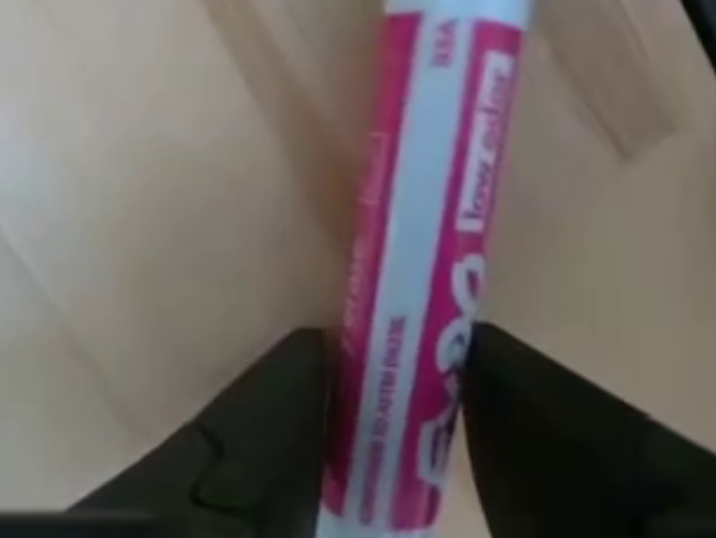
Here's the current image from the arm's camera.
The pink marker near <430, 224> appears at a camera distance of 89mm.
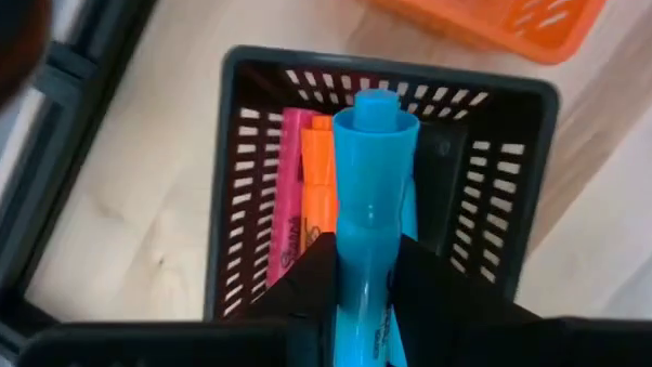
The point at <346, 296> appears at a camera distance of 86mm.
